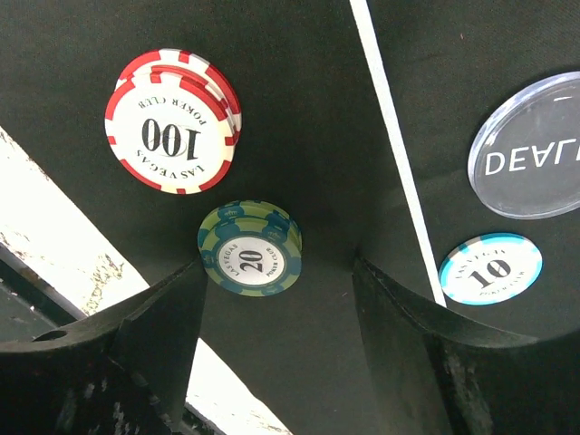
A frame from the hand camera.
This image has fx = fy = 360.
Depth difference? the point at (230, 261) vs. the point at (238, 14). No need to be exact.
My estimate is 0.04 m.

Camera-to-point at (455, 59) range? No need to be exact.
The depth is 0.10 m.

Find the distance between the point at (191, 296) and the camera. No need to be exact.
0.13 m.

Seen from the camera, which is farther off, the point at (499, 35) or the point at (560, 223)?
I think the point at (560, 223).

